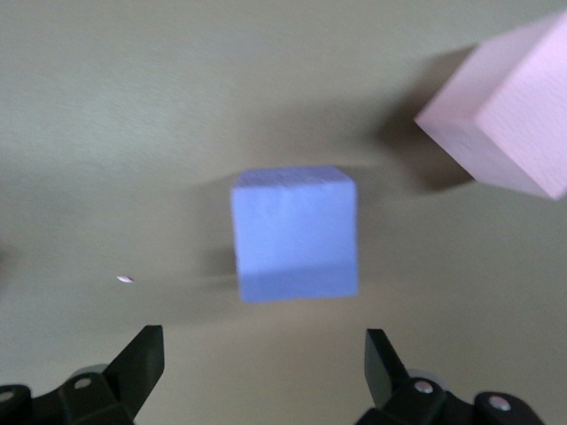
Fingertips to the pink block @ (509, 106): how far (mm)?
154

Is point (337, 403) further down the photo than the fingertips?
yes

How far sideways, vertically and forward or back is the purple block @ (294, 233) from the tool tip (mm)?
14 to the right / 54 up / 3 forward

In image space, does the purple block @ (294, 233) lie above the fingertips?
yes

